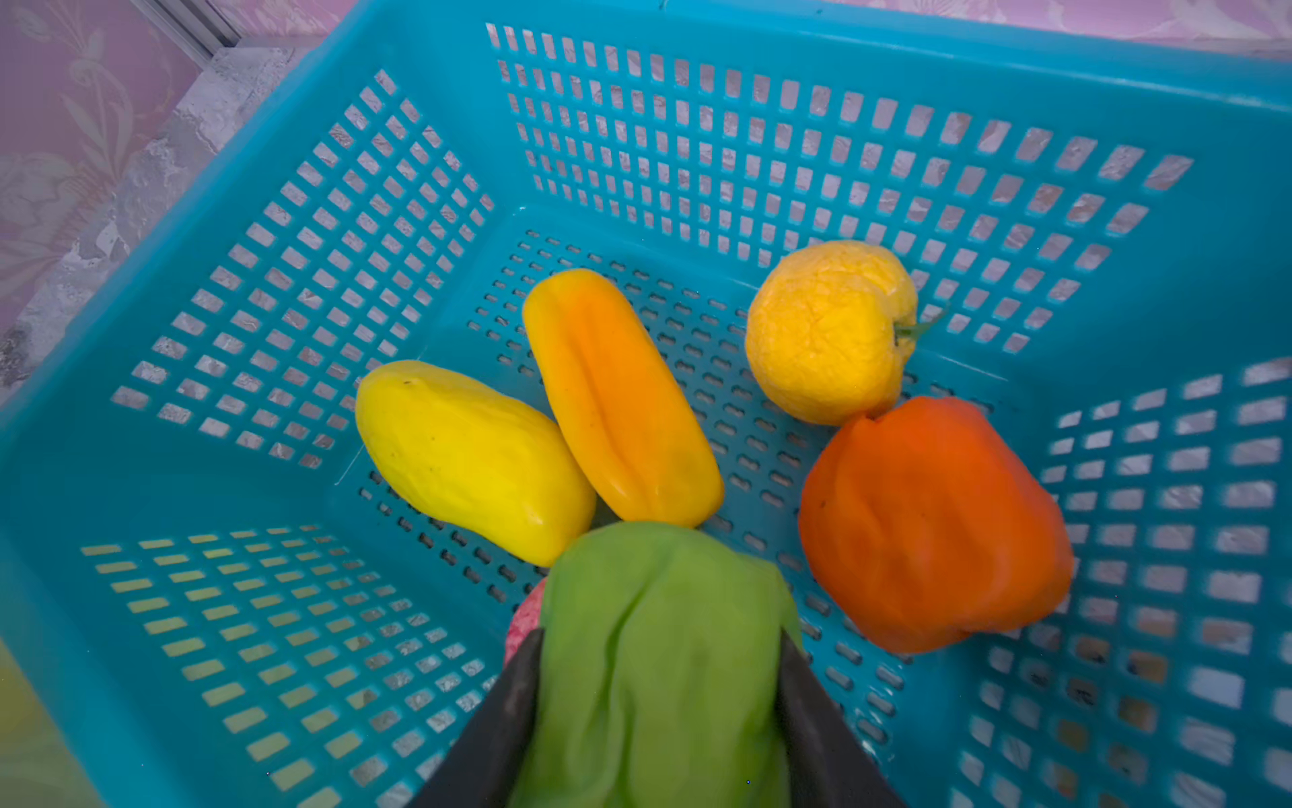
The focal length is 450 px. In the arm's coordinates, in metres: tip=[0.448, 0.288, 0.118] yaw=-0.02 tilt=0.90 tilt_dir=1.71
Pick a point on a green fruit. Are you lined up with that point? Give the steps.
Green fruit: pixel (657, 671)
Spot straight below the gripper: (644, 651)
Offset right in the image ≈ 0.006 m
Offset up in the image ≈ -0.002 m
Image right, in the arm's axes = (cos(yaw), sin(yaw)) = (cos(-0.02), sin(-0.02)) = (1.000, -0.020)
Image up, in the arm's axes = (-sin(yaw), cos(yaw)) = (0.020, 1.000)
Move = offset right · image right + offset up · image up = 0.006 · (1.000, -0.020) + (-0.002) · (0.020, 1.000) = (0.006, -0.002) m
Goal = tip + move = (0.448, 0.288) + (0.006, -0.002) = (0.454, 0.286) m
Distance to move = √(0.006² + (-0.002)²) = 0.006 m
Lined up (within 0.02 m)? 0.006 < 0.02, so yes
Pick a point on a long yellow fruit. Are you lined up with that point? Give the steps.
Long yellow fruit: pixel (476, 462)
Spot straight below the gripper: (644, 651)
Offset right in the image ≈ -0.074 m
Offset up in the image ≈ 0.055 m
Image right, in the arm's axes = (cos(yaw), sin(yaw)) = (cos(-0.02), sin(-0.02)) = (1.000, -0.020)
Image up, in the arm's axes = (-sin(yaw), cos(yaw)) = (0.020, 1.000)
Move = offset right · image right + offset up · image up = -0.074 · (1.000, -0.020) + 0.055 · (0.020, 1.000) = (-0.073, 0.056) m
Goal = tip + move = (0.448, 0.288) + (-0.073, 0.056) = (0.375, 0.344) m
Distance to move = √((-0.073)² + 0.056²) = 0.092 m
Lined up (within 0.02 m)? 0.092 ≥ 0.02, so no
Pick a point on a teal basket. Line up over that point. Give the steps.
Teal basket: pixel (910, 48)
Spot straight below the gripper: (644, 651)
Offset right in the image ≈ 0.080 m
Offset up in the image ≈ 0.144 m
Image right, in the arm's axes = (cos(yaw), sin(yaw)) = (cos(-0.02), sin(-0.02)) = (1.000, -0.020)
Image up, in the arm's axes = (-sin(yaw), cos(yaw)) = (0.020, 1.000)
Move = offset right · image right + offset up · image up = 0.080 · (1.000, -0.020) + 0.144 · (0.020, 1.000) = (0.083, 0.142) m
Goal = tip + move = (0.448, 0.288) + (0.083, 0.142) = (0.531, 0.430) m
Distance to move = √(0.083² + 0.142²) = 0.164 m
Already lined up (within 0.02 m)? 0.164 ≥ 0.02, so no
